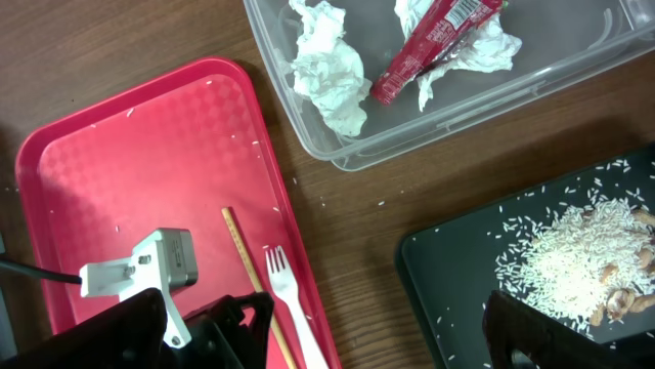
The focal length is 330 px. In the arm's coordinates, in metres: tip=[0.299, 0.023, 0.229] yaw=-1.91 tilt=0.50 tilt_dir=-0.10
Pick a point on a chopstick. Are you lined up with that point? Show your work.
Chopstick: at (232, 229)
Spot straight below the gripper: (357, 233)
Offset right in the picture ≈ -0.128 m
Offset up in the picture ≈ 0.003 m
Picture right, in the arm's axes = (cos(yaw), sin(yaw)) = (cos(-1.91), sin(-1.91)) = (-0.333, -0.943)
Picture up, in the arm's axes = (-sin(yaw), cos(yaw)) = (0.943, -0.333)
Move = offset right · picture right + offset up · picture up = -0.128 · (-0.333, -0.943) + 0.003 · (0.943, -0.333) = (0.045, 0.120) m
Target = tip + move = (0.299, 0.023) + (0.045, 0.120) = (0.344, 0.143) m
Distance to move = √(0.045² + 0.120²) = 0.128 m
Lined up (within 0.02 m)? 0.128 ≥ 0.02, so no
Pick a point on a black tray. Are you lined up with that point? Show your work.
Black tray: at (446, 265)
Spot straight below the gripper: (357, 233)
Offset right in the picture ≈ 0.085 m
Offset up in the picture ≈ -0.030 m
Picture right, in the arm's axes = (cos(yaw), sin(yaw)) = (cos(-1.91), sin(-1.91)) = (-0.333, -0.943)
Picture up, in the arm's axes = (-sin(yaw), cos(yaw)) = (0.943, -0.333)
Move = offset right · picture right + offset up · picture up = 0.085 · (-0.333, -0.943) + (-0.030) · (0.943, -0.333) = (-0.057, -0.070) m
Target = tip + move = (0.299, 0.023) + (-0.057, -0.070) = (0.242, -0.047) m
Distance to move = √((-0.057)² + (-0.070)²) = 0.090 m
Lined up (within 0.02 m)? 0.090 ≥ 0.02, so no
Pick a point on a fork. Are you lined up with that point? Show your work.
Fork: at (280, 273)
Spot straight below the gripper: (357, 233)
Offset right in the picture ≈ -0.075 m
Offset up in the picture ≈ -0.040 m
Picture right, in the arm's axes = (cos(yaw), sin(yaw)) = (cos(-1.91), sin(-1.91)) = (-0.333, -0.943)
Picture up, in the arm's axes = (-sin(yaw), cos(yaw)) = (0.943, -0.333)
Move = offset right · picture right + offset up · picture up = -0.075 · (-0.333, -0.943) + (-0.040) · (0.943, -0.333) = (-0.013, 0.084) m
Target = tip + move = (0.299, 0.023) + (-0.013, 0.084) = (0.286, 0.107) m
Distance to move = √((-0.013)² + 0.084²) = 0.085 m
Lined up (within 0.02 m)? 0.085 ≥ 0.02, so no
